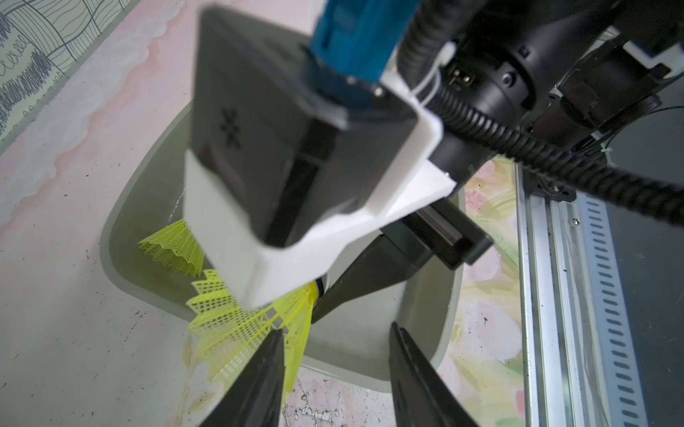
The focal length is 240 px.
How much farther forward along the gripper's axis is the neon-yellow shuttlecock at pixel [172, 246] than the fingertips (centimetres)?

About 13.4 cm

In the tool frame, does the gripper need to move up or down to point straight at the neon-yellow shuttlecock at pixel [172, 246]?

Down

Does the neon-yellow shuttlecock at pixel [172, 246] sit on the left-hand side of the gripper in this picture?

Yes

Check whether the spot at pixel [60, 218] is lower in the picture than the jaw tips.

No

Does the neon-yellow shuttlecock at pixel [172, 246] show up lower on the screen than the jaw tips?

No

